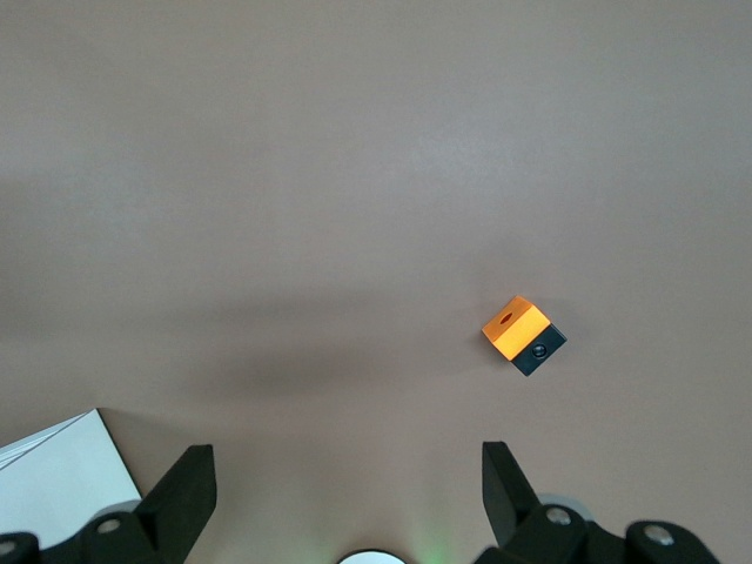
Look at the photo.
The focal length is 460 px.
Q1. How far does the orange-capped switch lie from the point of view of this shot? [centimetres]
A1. 57.4 cm

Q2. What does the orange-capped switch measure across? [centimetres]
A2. 8.5 cm

